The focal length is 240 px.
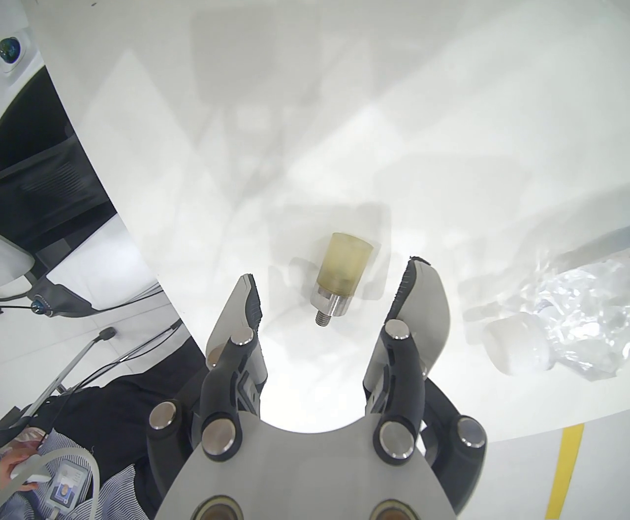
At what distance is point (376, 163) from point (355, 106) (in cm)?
3.3

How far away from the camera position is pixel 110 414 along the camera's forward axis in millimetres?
484

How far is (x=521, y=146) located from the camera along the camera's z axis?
120 mm

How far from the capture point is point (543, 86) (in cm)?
10.8

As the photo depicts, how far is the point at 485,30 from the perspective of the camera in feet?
0.339

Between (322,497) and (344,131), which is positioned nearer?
(322,497)

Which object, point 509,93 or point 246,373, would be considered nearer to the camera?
point 246,373

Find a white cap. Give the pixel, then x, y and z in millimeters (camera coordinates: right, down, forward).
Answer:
[511,345], at (105, 43, 120)

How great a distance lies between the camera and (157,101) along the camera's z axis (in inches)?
5.41

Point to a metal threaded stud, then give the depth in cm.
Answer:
(341, 275), 14.1 cm

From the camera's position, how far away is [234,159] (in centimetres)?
14.5

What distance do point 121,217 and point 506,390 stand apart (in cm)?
32.4

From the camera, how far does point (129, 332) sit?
0.930 m

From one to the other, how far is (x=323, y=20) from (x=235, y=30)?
0.158ft

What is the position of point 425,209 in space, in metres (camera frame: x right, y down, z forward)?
(0.069, -0.031, 0.140)

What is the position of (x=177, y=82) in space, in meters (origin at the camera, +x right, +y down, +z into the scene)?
(-0.080, -0.107, 0.132)

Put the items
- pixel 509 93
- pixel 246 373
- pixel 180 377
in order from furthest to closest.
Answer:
pixel 180 377
pixel 509 93
pixel 246 373

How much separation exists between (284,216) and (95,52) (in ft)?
0.524

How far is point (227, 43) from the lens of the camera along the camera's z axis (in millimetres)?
121
